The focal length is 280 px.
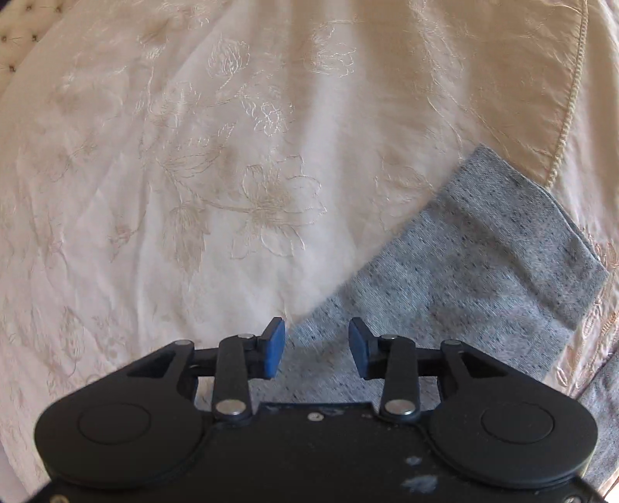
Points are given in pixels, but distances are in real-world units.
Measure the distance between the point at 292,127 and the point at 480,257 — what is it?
0.140m

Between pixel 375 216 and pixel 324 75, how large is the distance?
0.348 ft

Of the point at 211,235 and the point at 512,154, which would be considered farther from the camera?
the point at 211,235

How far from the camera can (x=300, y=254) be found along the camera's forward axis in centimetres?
16.4

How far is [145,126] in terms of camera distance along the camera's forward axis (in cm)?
21.0

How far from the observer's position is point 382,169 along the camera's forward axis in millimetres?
159

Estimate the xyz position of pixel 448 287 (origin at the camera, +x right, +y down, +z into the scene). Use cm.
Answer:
(7.1, 1.9, 14.2)

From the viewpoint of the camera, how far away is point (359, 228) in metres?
0.160

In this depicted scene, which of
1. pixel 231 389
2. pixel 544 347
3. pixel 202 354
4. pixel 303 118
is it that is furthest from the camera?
pixel 303 118

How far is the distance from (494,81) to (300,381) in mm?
222

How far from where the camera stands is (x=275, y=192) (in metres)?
0.172

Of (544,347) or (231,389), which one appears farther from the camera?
(544,347)

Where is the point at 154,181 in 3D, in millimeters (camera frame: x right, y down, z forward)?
(-130, -56, 197)

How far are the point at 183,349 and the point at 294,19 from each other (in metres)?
0.246

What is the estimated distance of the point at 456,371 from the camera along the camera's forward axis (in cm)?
6.7

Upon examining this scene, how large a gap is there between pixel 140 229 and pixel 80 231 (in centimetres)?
9.6

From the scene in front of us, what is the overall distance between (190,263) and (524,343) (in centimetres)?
21.3

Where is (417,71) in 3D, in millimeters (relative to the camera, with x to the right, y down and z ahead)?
(66, -118, 152)

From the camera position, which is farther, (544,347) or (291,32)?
(291,32)

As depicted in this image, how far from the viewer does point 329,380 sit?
0.490 ft

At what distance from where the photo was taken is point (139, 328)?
7.06 inches

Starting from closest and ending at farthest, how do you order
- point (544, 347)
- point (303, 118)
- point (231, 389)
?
1. point (231, 389)
2. point (544, 347)
3. point (303, 118)

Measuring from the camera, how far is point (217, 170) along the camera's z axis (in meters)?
0.184
